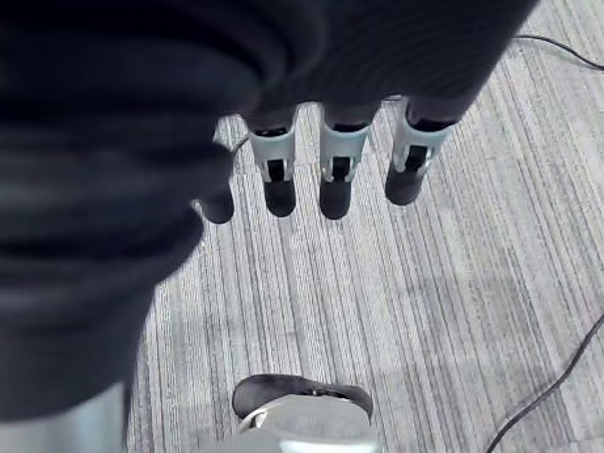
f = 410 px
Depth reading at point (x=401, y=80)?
91 millimeters from the camera.
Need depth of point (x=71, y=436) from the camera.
I'd estimate 74 millimeters.
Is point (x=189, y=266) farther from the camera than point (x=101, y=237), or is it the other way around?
Point (x=189, y=266) is the farther one.
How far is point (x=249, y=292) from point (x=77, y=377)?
That's roughly 553 millimeters.
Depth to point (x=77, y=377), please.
It's about 69 millimeters away.
